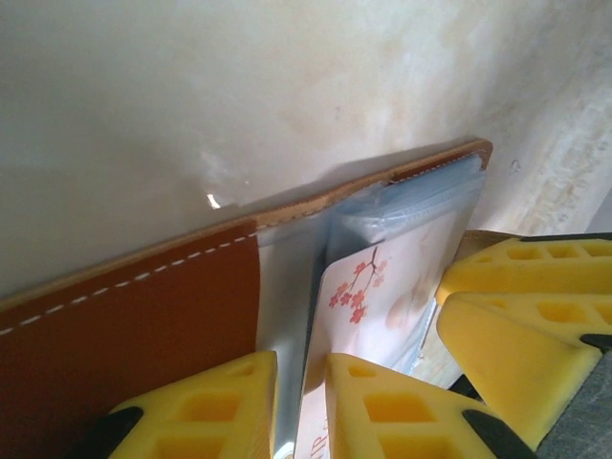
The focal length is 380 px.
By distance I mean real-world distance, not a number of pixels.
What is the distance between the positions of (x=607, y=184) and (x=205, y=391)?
536mm

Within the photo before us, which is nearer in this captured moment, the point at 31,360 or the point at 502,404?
the point at 31,360

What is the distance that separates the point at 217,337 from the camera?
7.7cm

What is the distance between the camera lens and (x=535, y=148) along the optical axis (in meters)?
0.18

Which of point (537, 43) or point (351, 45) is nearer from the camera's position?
point (351, 45)

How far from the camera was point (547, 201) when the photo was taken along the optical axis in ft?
0.83

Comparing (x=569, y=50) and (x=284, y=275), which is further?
(x=569, y=50)

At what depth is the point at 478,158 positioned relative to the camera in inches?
4.78

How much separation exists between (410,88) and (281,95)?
40 millimetres

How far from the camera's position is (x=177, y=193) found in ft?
0.20

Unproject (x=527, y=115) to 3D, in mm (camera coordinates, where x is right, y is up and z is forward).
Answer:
(92, 48, 151)

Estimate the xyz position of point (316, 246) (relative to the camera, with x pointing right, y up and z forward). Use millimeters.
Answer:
(4, -3, 89)

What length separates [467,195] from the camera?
0.11 meters

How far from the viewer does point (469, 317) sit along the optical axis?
0.11 metres

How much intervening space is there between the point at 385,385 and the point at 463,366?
0.05 meters

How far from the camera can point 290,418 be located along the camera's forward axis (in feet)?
0.38

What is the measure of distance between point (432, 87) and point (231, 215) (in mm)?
62

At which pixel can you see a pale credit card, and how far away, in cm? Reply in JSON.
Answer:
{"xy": [373, 287], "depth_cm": 9.4}
